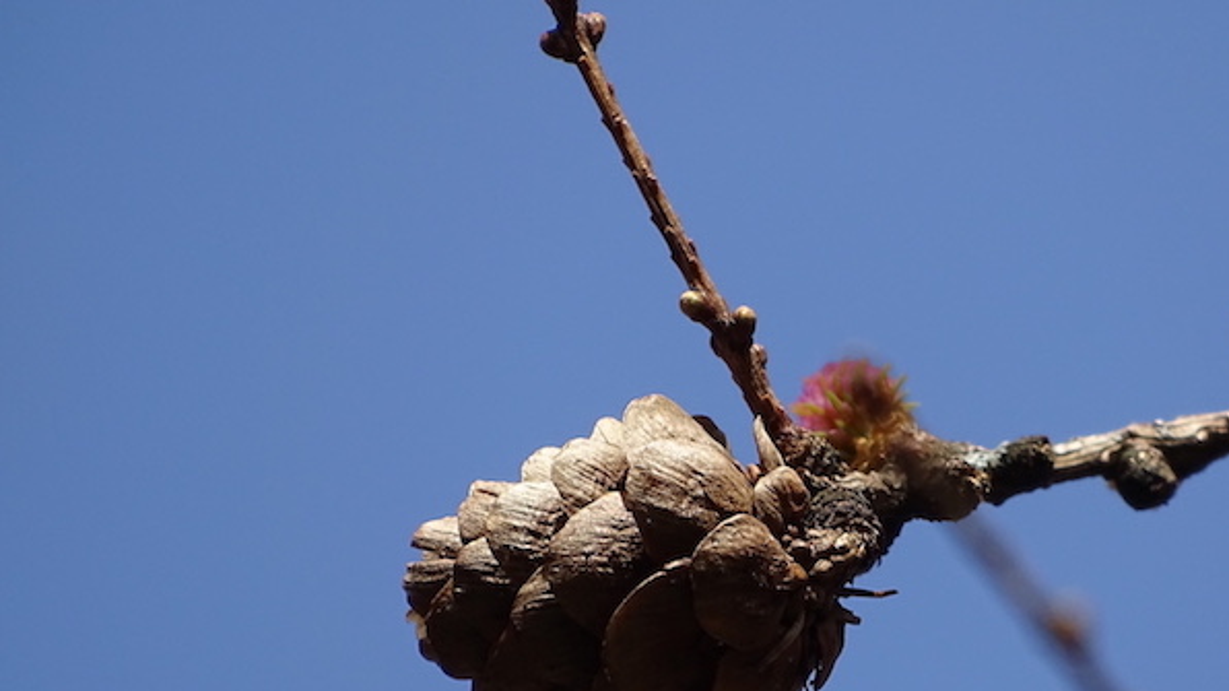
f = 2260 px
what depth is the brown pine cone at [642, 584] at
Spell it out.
Sixteen centimetres
